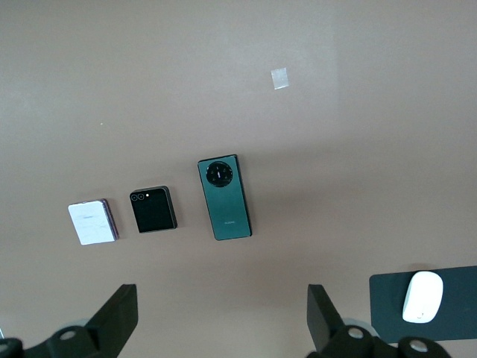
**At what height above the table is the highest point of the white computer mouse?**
0.8 inches

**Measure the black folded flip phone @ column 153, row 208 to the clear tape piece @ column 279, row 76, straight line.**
12.7 inches

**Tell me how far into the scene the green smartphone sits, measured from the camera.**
20.1 inches

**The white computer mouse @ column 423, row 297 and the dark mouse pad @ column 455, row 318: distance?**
3.8 inches

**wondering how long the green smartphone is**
6.1 inches

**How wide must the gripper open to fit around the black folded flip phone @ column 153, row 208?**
3.0 inches

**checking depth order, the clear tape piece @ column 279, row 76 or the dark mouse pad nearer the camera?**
the clear tape piece

